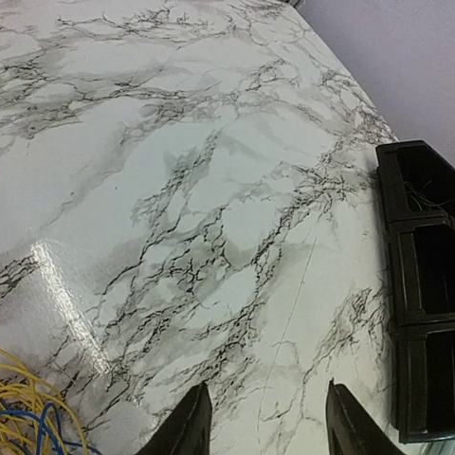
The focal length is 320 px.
Q1. Say whether the black bin at (450, 362) is less than 62 centimeters from the pincer tips. Yes or no?
A1. Yes.

